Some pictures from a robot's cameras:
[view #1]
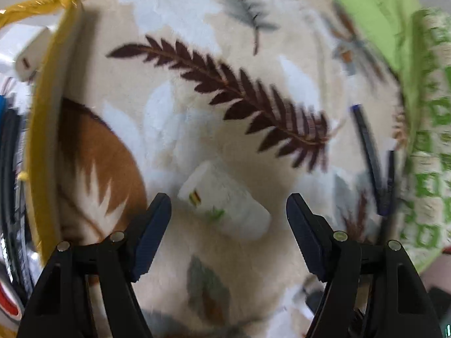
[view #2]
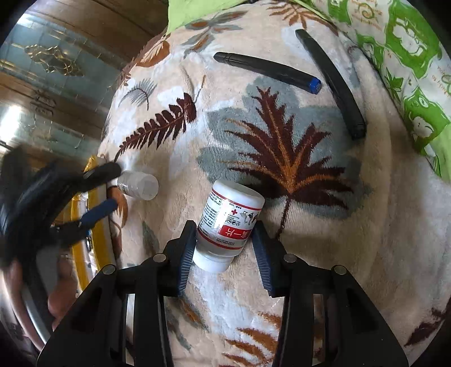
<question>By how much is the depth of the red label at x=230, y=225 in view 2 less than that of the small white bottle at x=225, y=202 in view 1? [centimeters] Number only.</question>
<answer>4.4</answer>
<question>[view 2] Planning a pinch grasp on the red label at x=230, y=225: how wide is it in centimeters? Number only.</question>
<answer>3.3</answer>
